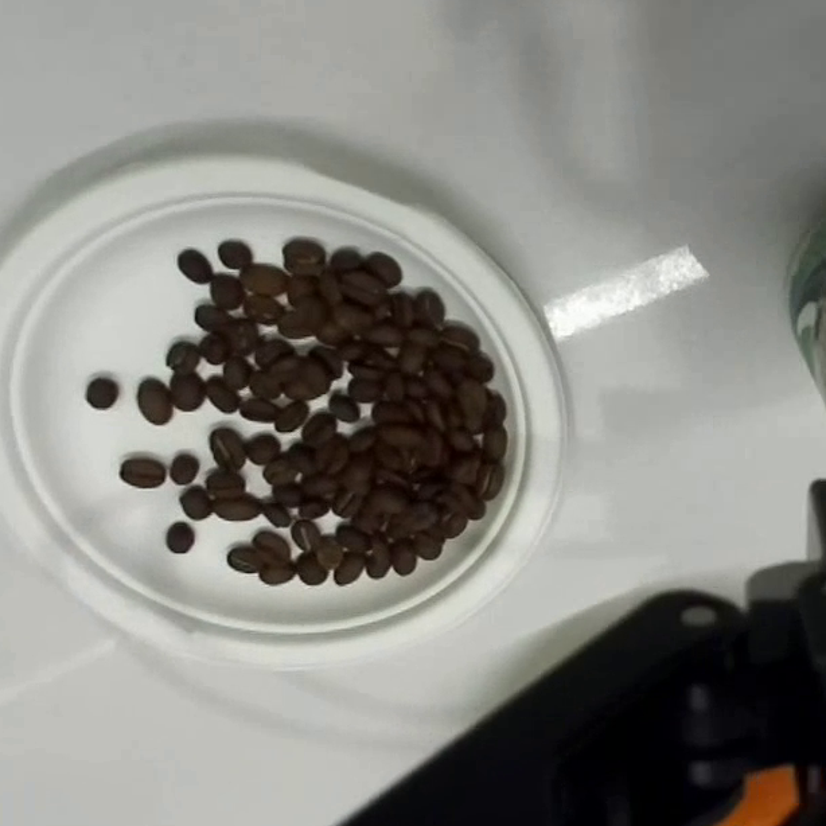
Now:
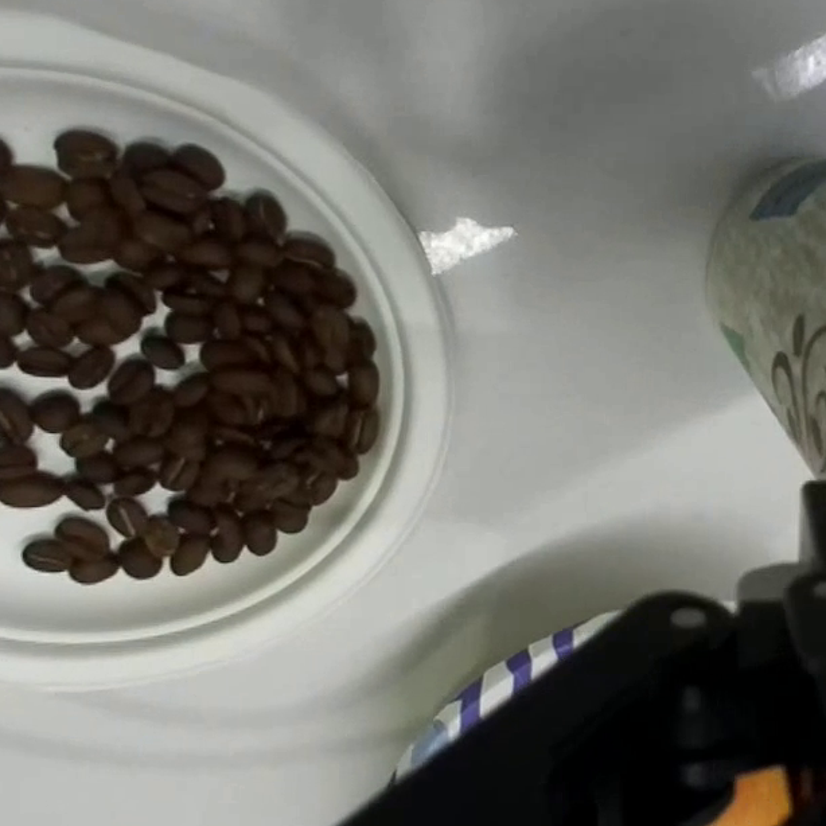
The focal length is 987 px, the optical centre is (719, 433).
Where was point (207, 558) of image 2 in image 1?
[362, 573]
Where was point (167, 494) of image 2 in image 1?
[337, 519]
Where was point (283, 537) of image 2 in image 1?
[421, 562]
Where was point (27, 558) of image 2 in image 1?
[230, 560]
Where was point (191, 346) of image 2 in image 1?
[365, 405]
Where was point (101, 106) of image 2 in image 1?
[316, 224]
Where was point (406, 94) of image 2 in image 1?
[545, 217]
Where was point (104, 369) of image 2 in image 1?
[300, 418]
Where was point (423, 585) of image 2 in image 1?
[530, 613]
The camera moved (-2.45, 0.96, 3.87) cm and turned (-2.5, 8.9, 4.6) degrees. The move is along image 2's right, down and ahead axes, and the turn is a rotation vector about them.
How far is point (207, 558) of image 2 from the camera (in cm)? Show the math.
Same point in image 1: (362, 573)
Lens distortion: small
Corrected for the turn = (362, 573) rotated by (2.5, -8.9, -4.6) degrees = (192, 574)
Parallax in y = 574 - 558 = 16 px
Pixels from centre = 574 - 433 = 141 px
Depth = (focal length * move down - pixels from centre * move ahead) / parallax = (987 * 0.96 - 141 * 3.87) / 16 = (947.52 - 545.67) / 16 = 401.85 / 16 = 25.1 cm
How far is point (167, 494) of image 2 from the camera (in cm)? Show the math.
Same point in image 1: (337, 519)
Lens distortion: small
Corrected for the turn = (337, 519) rotated by (2.5, -8.9, -4.6) degrees = (157, 520)
Parallax in y = 520 - 494 = 26 px
Pixels from centre = 520 - 433 = 87 px
Depth = (focal length * move down - pixels from centre * move ahead) / parallax = (987 * 0.96 - 87 * 3.87) / 26 = (947.52 - 336.69) / 26 = 610.83 / 26 = 23.5 cm
